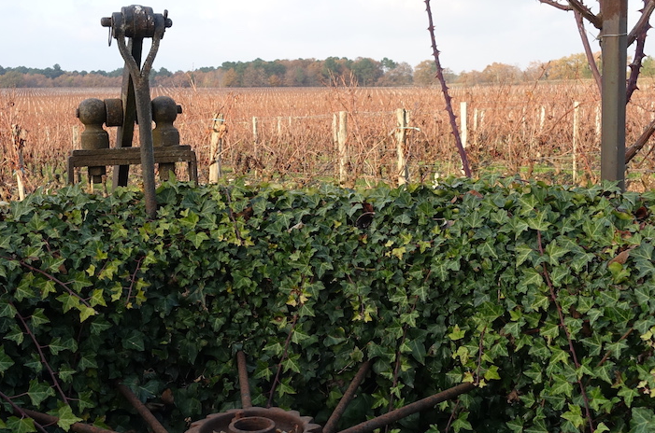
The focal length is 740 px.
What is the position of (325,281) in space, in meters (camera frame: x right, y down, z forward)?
(-0.01, 0.26, 2.94)

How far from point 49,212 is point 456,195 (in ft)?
5.14

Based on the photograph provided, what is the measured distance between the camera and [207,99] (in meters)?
20.1

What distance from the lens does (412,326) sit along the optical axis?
282 centimetres

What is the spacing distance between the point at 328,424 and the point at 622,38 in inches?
70.3

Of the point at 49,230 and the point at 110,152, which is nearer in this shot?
the point at 49,230

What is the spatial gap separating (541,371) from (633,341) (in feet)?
1.13

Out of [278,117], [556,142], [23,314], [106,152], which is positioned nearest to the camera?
[23,314]

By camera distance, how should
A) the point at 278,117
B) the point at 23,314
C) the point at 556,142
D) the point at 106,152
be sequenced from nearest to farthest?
the point at 23,314, the point at 106,152, the point at 556,142, the point at 278,117

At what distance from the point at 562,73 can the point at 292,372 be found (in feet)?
61.2

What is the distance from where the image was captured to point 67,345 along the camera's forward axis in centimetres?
261

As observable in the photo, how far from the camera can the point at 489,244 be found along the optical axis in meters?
2.67

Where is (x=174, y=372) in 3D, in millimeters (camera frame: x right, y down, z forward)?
(-630, 643, 2986)

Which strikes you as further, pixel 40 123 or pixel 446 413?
pixel 40 123

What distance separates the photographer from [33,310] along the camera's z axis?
8.67 ft

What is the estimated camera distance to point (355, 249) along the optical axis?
2924 mm

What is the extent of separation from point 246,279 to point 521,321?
1.05 m

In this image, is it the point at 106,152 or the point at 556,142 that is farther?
the point at 556,142

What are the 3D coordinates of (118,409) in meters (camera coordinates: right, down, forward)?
(-0.82, 0.76, 2.83)

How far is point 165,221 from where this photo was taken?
292 cm

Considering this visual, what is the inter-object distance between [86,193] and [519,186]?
170 centimetres

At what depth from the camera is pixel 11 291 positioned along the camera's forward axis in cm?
258

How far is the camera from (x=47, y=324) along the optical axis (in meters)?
2.66
